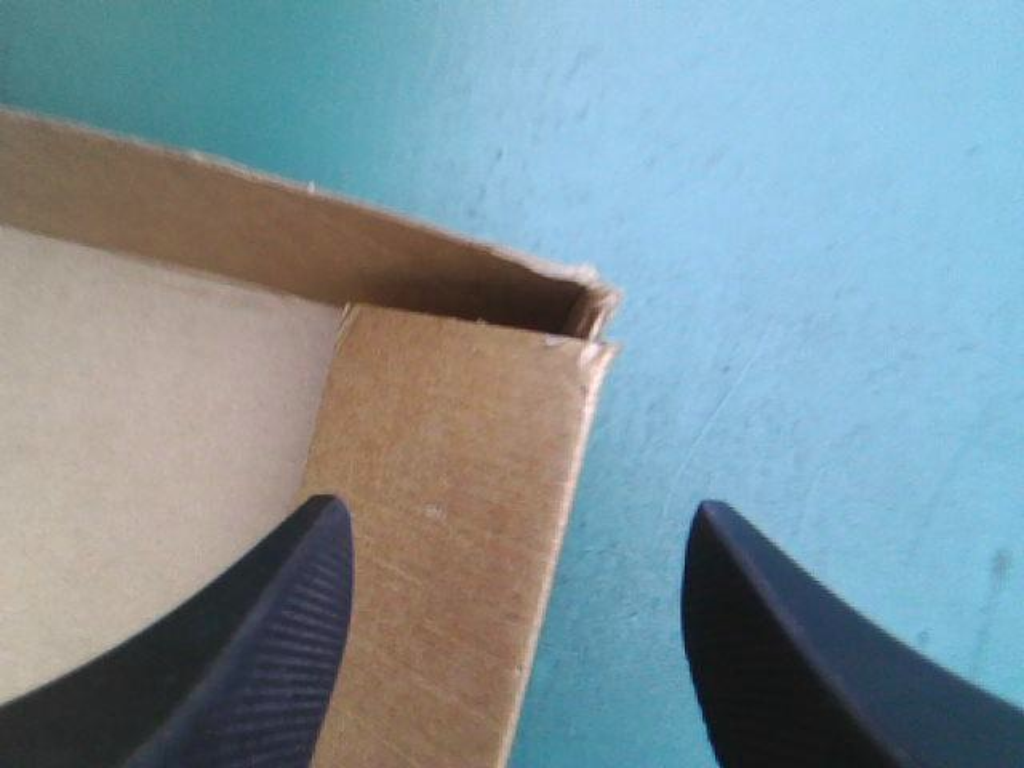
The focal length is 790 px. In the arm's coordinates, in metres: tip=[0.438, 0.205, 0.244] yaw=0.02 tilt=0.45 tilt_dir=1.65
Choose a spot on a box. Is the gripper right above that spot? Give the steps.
Box: pixel (232, 343)
Going straight down, the gripper lands at: (521, 509)
Gap right in the picture ≈ -0.101 m
Gap up in the picture ≈ 0.045 m
Picture right, in the arm's axes = (cos(yaw), sin(yaw)) = (cos(0.02), sin(0.02)) = (1.000, 0.020)
Picture up, in the arm's axes = (-sin(yaw), cos(yaw)) = (-0.020, 1.000)
Move = gap right × picture right + gap up × picture up = -0.101 × (1.000, 0.020) + 0.045 × (-0.020, 1.000) = (-0.102, 0.043) m
Target = tip + move = (0.438, 0.205) + (-0.102, 0.043) = (0.336, 0.248) m
Distance to move = √((-0.102)² + 0.043²) = 0.111 m
Lined up (within 0.02 m)? 0.111 ≥ 0.02, so no
